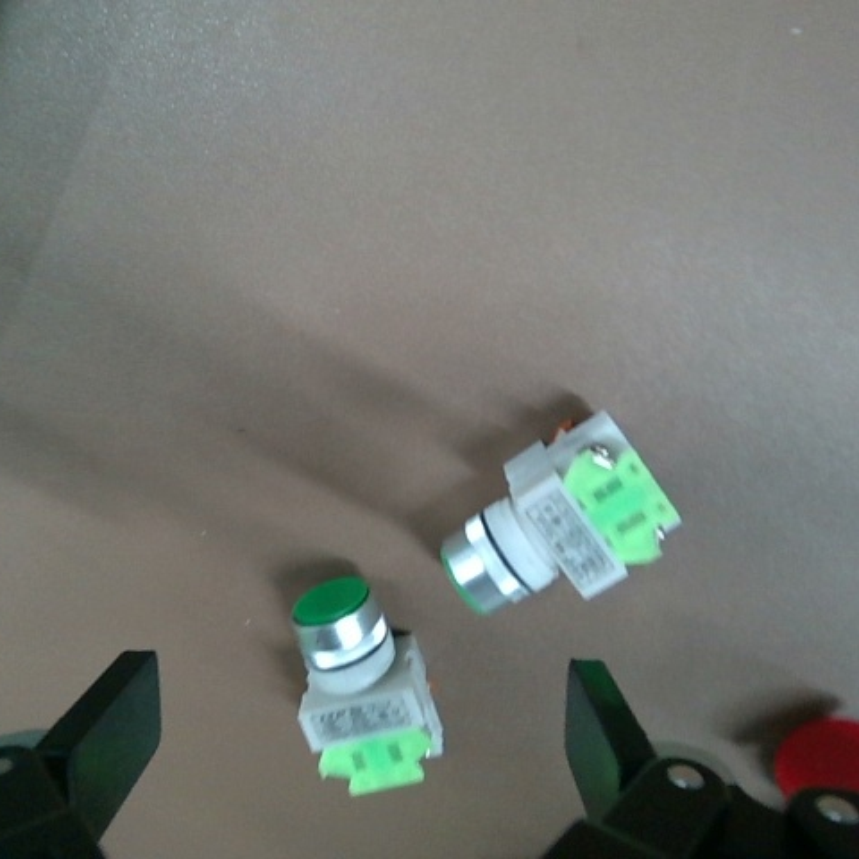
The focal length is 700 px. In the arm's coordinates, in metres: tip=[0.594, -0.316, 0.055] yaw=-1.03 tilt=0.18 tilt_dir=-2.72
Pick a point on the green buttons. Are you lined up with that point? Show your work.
Green buttons: at (358, 689)
Going straight down, the gripper lands at: (378, 597)
Offset right in the image ≈ -0.006 m
Offset up in the image ≈ -0.026 m
Image right, in the arm's axes = (cos(yaw), sin(yaw)) = (cos(-1.03), sin(-1.03)) = (0.515, -0.857)
Image up, in the arm's axes = (-sin(yaw), cos(yaw)) = (0.857, 0.515)
Move = offset right × image right + offset up × image up = -0.006 × (0.515, -0.857) + (-0.026) × (0.857, 0.515) = (-0.025, -0.008) m
Target = tip + move = (0.594, -0.316) + (-0.025, -0.008) = (0.569, -0.324) m
Length of the move = √((-0.025)² + (-0.008)²) = 0.026 m
Lined up (within 0.02 m)? 0.026 ≥ 0.02, so no
